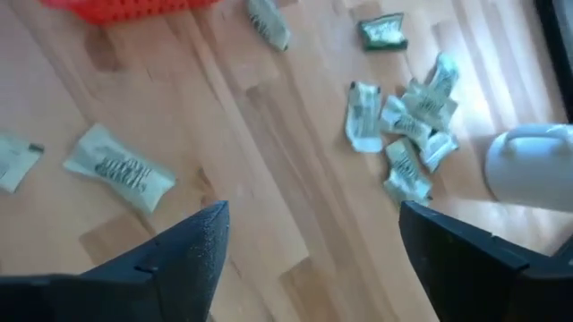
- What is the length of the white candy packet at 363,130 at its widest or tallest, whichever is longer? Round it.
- 6 centimetres
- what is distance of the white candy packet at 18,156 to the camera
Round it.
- 17 centimetres
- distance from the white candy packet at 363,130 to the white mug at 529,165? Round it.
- 17 centimetres
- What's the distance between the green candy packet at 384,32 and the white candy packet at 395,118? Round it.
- 8 centimetres
